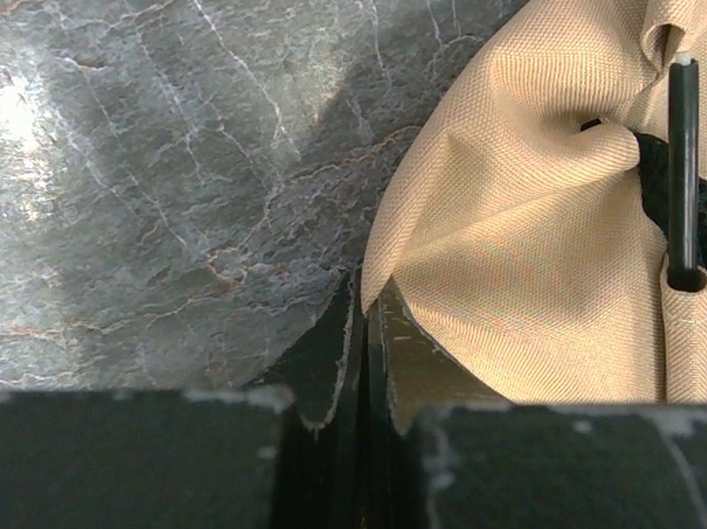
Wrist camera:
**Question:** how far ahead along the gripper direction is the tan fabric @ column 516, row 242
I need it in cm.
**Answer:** 0.8cm

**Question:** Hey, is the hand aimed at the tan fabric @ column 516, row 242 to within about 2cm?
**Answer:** No

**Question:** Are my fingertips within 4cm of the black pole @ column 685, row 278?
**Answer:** No

